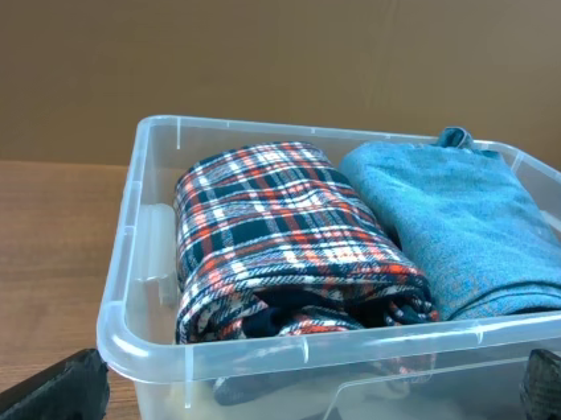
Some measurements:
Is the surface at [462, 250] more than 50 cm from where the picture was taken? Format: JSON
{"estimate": false}
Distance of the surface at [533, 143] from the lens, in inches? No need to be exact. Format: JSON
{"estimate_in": 27}
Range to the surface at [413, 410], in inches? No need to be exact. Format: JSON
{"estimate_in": 8}
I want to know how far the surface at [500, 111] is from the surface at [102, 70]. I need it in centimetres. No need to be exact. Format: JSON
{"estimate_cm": 57}
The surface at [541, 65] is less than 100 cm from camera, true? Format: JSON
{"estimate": true}
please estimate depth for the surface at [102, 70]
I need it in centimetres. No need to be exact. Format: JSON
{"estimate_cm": 53}
